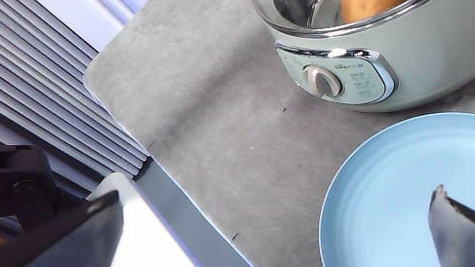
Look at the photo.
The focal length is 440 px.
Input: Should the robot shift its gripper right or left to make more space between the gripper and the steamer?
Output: Left
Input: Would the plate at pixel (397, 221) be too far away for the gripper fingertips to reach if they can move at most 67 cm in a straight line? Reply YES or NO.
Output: NO
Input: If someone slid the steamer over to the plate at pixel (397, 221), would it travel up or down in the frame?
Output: Down
